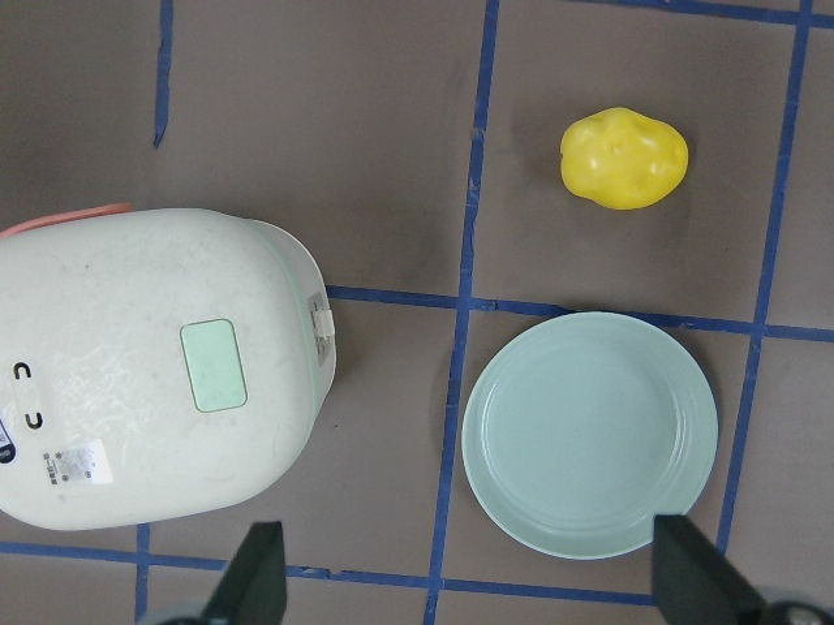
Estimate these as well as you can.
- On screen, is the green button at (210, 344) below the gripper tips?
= no
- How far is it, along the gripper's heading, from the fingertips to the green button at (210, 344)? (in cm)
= 13.9
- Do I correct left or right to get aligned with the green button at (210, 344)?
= left
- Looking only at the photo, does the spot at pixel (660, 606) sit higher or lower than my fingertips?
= lower
